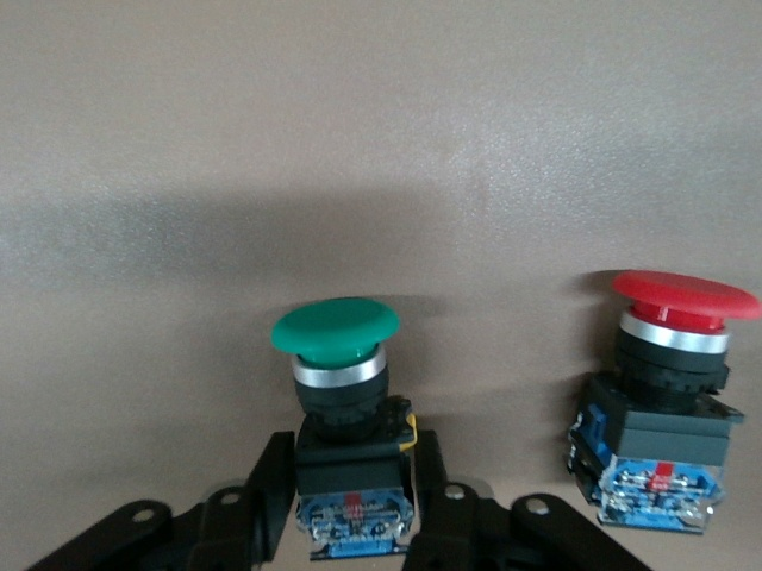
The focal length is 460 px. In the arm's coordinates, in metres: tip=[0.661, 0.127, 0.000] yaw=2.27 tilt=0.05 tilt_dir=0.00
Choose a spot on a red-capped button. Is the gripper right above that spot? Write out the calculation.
Red-capped button: pixel (676, 311)
Spot straight below the gripper: (353, 454)
Offset right in the image ≈ 0.097 m
Offset up in the image ≈ 0.056 m
Image right, in the arm's axes = (cos(yaw), sin(yaw)) = (cos(2.27), sin(2.27)) = (-0.644, 0.765)
Image up, in the arm's axes = (-sin(yaw), cos(yaw)) = (-0.765, -0.644)
Move = offset right × image right + offset up × image up = 0.097 × (-0.644, 0.765) + 0.056 × (-0.765, -0.644) = (-0.105, 0.038) m
New position = tip + move = (0.661, 0.127) + (-0.105, 0.038) = (0.556, 0.165) m
Distance to move = √((-0.105)² + 0.038²) = 0.112 m
Lined up (within 0.02 m)? 0.112 ≥ 0.02, so no
